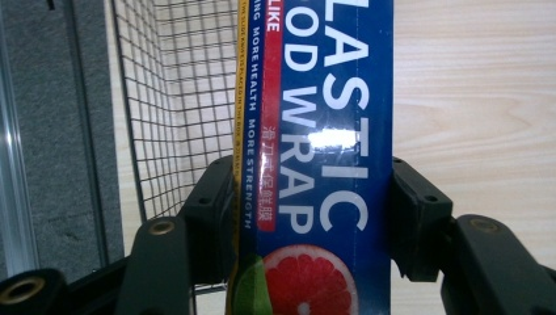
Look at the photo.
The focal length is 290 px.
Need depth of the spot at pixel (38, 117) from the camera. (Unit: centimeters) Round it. It's 85 centimeters away.
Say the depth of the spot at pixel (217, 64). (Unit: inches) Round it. 10 inches or so.
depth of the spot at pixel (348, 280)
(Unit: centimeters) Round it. Its depth is about 8 centimeters.
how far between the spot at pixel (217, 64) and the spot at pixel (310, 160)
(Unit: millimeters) It's about 195 millimeters.
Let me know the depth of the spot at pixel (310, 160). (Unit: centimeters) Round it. Roughly 8 centimeters from the viewpoint.
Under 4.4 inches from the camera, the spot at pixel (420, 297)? no
